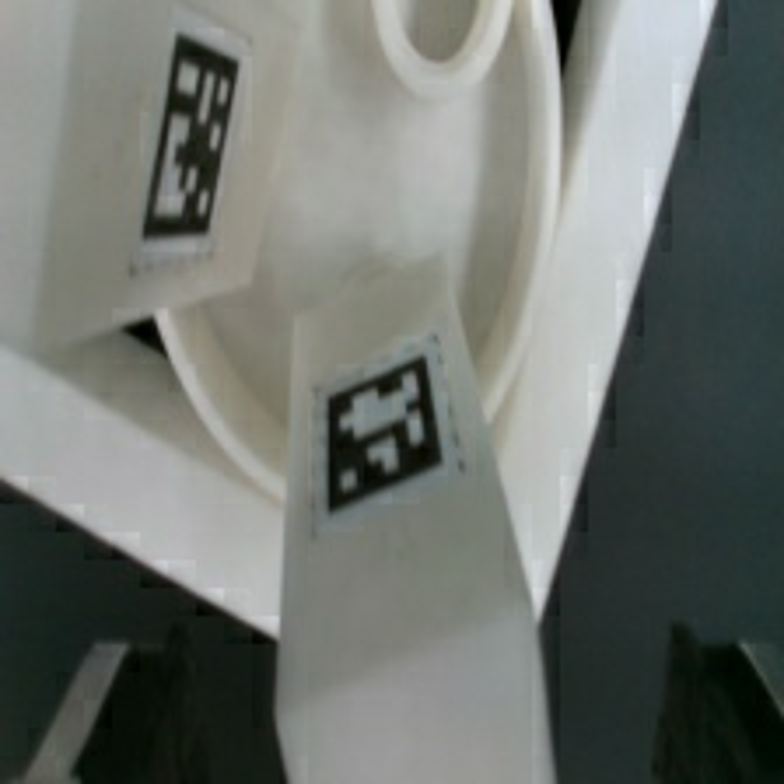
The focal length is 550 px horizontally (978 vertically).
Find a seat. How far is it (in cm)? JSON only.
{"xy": [334, 316], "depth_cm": 12.1}
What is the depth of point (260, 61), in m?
0.12
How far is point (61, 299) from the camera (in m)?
0.07
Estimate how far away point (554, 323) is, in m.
0.13
